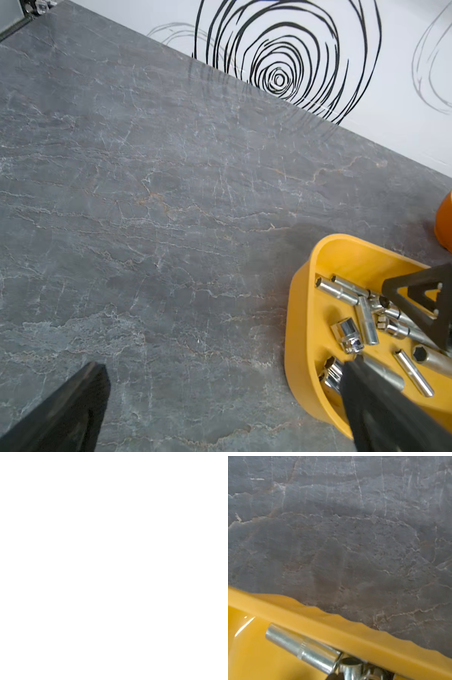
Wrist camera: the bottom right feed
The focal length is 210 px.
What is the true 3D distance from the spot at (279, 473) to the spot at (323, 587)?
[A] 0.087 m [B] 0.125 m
A
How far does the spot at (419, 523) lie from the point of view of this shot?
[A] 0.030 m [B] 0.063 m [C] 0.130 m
C
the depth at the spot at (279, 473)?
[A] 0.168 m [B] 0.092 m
A
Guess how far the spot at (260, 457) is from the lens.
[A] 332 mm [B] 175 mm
B
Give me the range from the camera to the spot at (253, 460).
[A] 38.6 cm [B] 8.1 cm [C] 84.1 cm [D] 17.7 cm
D
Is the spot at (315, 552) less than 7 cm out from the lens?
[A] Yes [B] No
B
